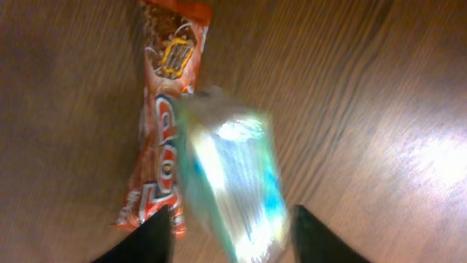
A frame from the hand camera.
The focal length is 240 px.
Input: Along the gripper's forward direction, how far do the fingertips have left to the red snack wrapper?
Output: I'd say 10.9 centimetres.
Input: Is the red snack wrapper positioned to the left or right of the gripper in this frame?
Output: From what I can see, left.
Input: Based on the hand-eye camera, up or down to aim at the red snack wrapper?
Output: Move the hand up.
